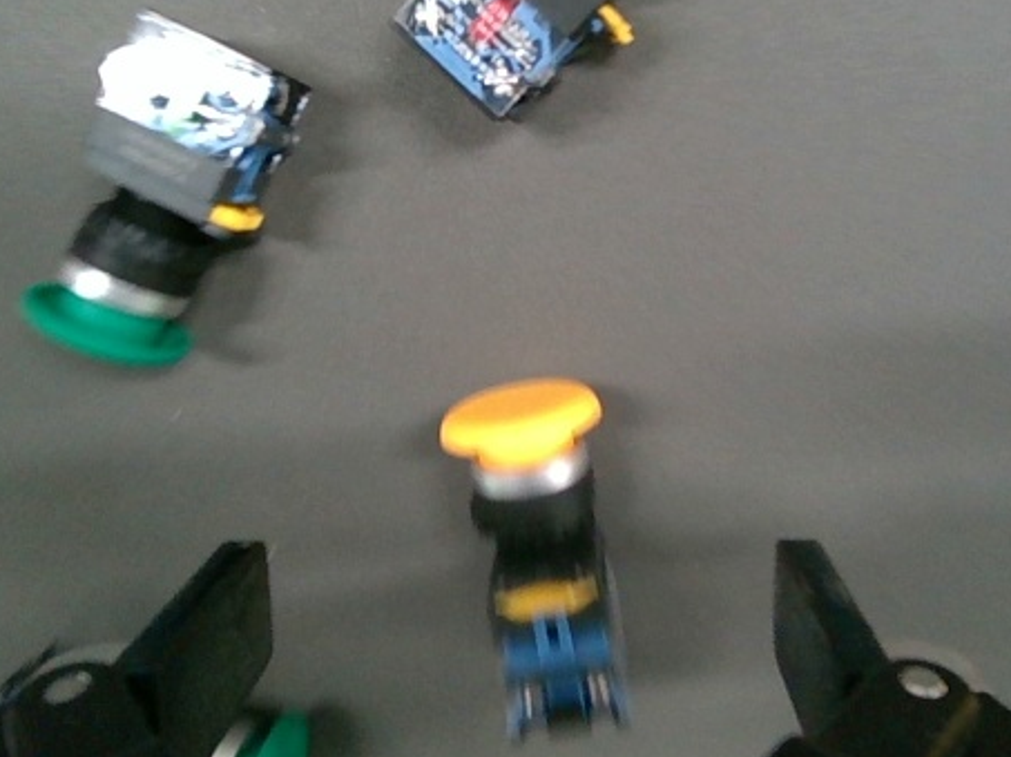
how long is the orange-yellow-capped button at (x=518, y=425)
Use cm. 4
